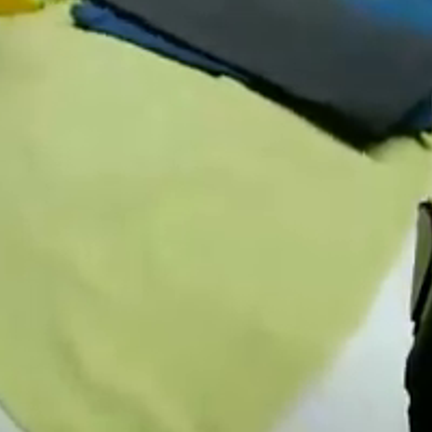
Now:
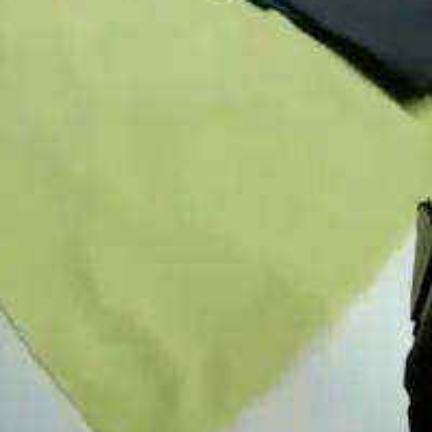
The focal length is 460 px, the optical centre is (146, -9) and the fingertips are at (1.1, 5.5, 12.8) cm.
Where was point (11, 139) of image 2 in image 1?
out of view
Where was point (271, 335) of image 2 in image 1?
[261, 387]
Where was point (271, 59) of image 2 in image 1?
[227, 124]
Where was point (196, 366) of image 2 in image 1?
[189, 429]
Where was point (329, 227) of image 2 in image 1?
[304, 279]
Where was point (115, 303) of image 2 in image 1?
[101, 375]
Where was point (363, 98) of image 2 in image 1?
[322, 150]
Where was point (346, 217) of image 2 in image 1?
[320, 266]
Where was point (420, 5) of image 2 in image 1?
[370, 50]
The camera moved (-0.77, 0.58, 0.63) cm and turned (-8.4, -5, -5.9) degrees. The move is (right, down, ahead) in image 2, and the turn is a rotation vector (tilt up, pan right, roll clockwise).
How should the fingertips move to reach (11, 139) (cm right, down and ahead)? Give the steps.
Match in image 1: out of view, so can't triangulate
Depth by eye ≈ 23.6 cm
Right of the camera ≈ -7.4 cm
Down from the camera ≈ 8.1 cm
From the fingertips = (right, down, depth) - fingertips = (-7.4, 8.1, 23.6) - (1.1, 5.5, 12.8) = (-8.5, 2.6, 10.8) cm
Between the fingers? no
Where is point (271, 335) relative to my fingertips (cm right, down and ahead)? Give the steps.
Match in image 1: (261, 387)
Lens distortion: too large to triangulate
Depth by eye ≈ 13.3 cm
Right of the camera ≈ 4.7 cm
Down from the camera ≈ 13.0 cm
From the fingertips = (right, down, depth) - fingertips = (4.7, 13.0, 13.3) - (1.1, 5.5, 12.8) = (3.6, 7.5, 0.5) cm
Between the fingers? no
